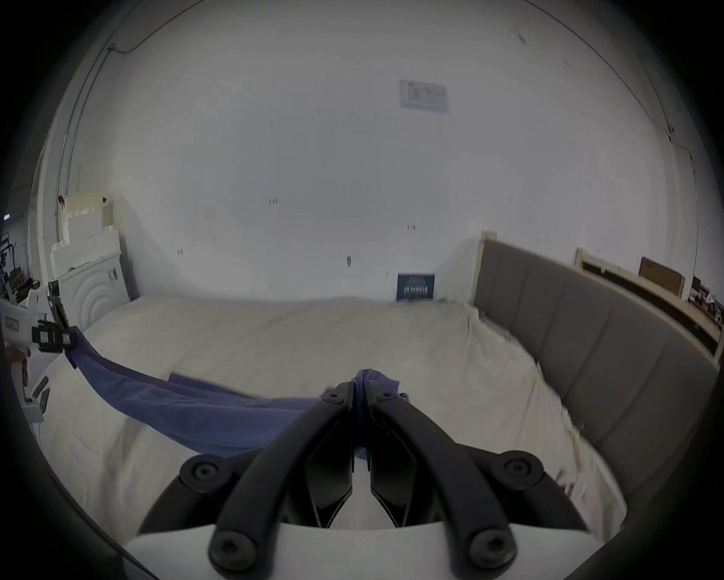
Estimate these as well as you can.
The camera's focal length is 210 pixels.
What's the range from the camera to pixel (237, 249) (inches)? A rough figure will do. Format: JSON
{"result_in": 36}
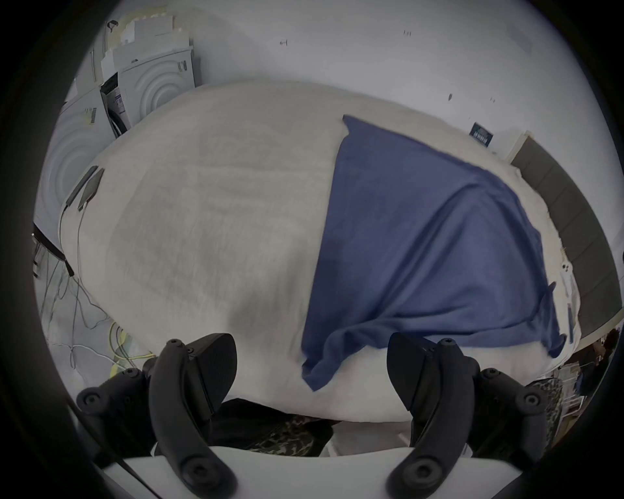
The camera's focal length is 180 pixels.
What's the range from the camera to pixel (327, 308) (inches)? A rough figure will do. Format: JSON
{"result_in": 6}
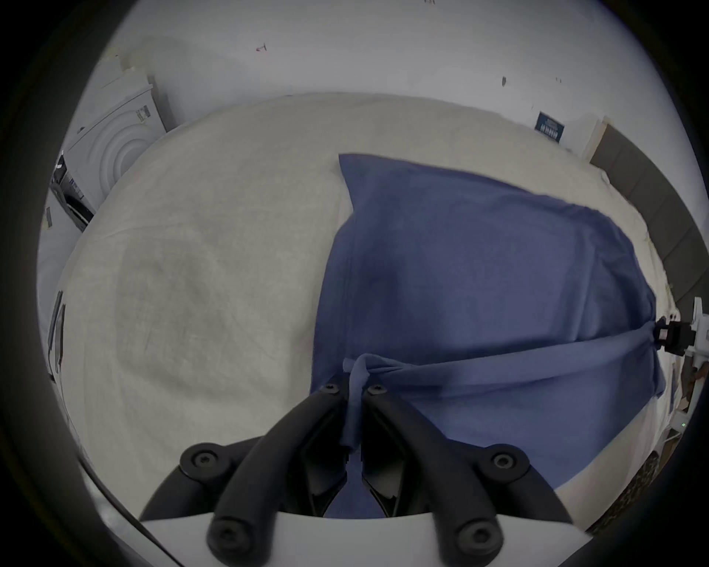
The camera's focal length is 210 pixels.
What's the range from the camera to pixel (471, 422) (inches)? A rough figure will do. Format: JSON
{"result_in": 4}
